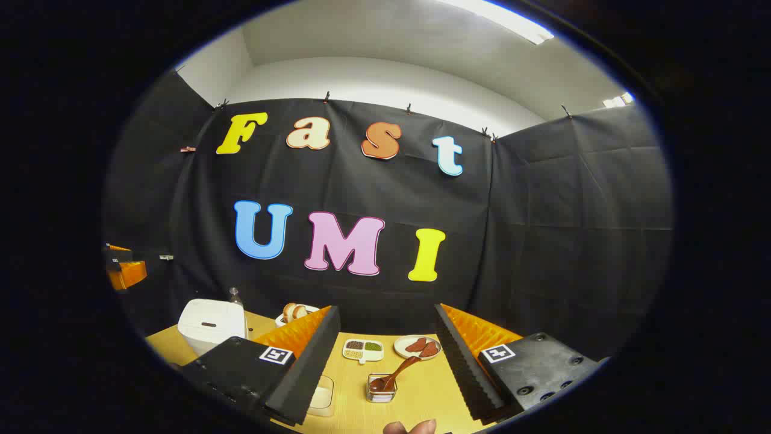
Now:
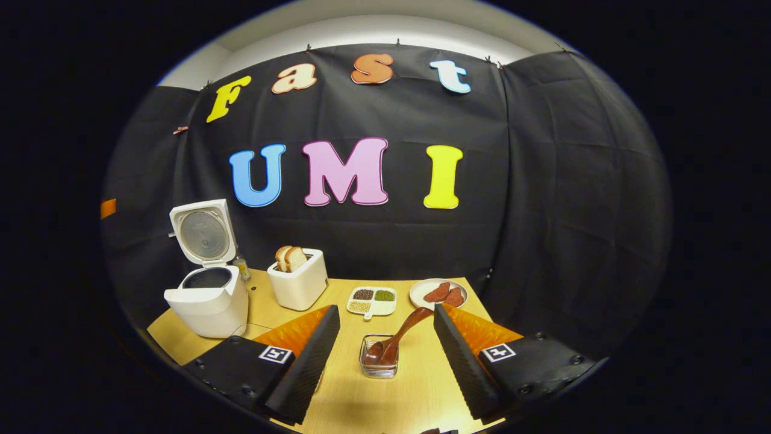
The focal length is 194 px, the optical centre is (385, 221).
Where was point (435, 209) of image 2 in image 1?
[417, 281]
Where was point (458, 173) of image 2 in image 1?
[439, 253]
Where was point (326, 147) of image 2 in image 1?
[331, 219]
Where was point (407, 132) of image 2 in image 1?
[401, 213]
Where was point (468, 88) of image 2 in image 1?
[461, 170]
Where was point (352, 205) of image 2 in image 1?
[347, 274]
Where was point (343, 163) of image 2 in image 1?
[344, 236]
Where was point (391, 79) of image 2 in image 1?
[396, 156]
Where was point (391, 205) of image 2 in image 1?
[380, 277]
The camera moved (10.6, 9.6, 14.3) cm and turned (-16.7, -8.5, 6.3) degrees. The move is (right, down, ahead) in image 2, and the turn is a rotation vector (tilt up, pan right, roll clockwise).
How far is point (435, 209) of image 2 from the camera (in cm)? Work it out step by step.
Match in image 1: (417, 281)
Lens distortion: too large to triangulate
Estimated depth ≈ 80.4 cm
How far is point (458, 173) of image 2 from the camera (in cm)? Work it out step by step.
Match in image 1: (439, 253)
Lens distortion: too large to triangulate
Estimated depth ≈ 78.1 cm
